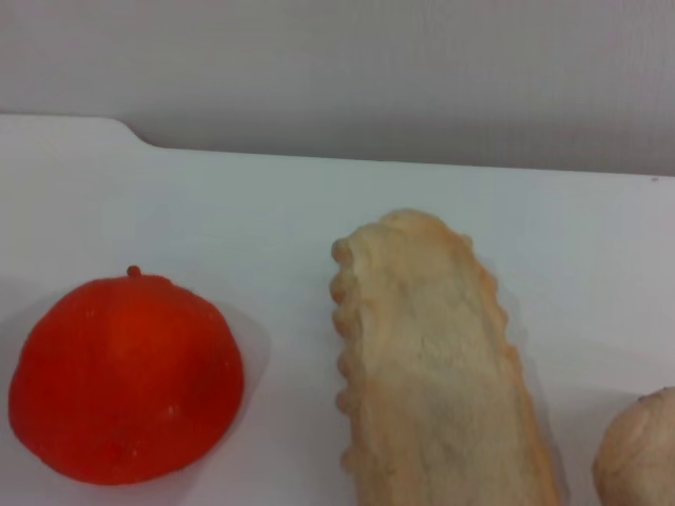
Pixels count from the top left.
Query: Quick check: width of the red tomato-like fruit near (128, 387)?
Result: 8.6 centimetres.
